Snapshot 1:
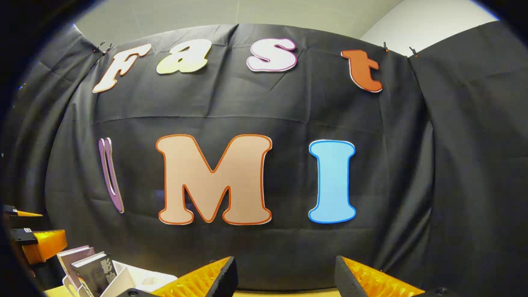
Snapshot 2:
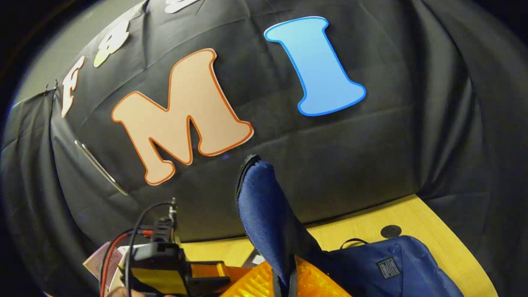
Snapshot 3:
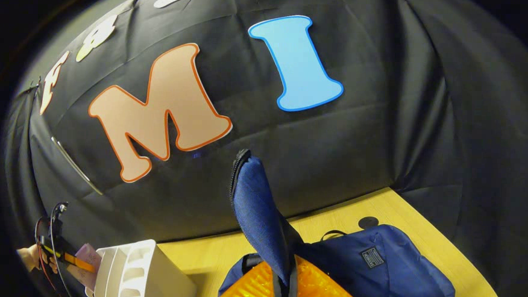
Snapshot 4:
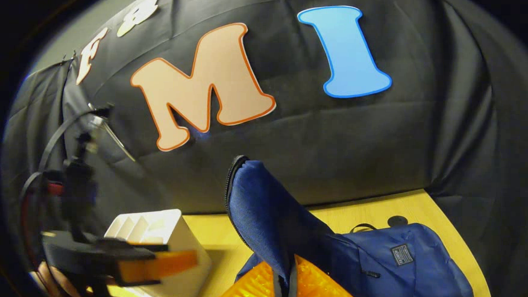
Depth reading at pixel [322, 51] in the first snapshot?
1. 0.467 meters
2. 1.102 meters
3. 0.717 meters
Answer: 3
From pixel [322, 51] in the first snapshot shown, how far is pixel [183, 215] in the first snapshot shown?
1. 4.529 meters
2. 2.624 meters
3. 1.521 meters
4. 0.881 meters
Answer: 4
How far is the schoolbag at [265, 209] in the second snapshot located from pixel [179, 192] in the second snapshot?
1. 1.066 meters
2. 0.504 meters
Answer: 2
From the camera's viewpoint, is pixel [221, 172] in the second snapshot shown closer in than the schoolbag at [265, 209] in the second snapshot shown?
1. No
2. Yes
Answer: 1
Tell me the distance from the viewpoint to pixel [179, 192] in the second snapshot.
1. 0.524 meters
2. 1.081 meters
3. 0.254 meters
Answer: 1
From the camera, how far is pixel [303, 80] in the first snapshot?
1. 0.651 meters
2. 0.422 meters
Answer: 1
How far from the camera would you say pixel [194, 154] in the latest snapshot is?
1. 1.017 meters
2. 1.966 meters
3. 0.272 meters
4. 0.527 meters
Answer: 4
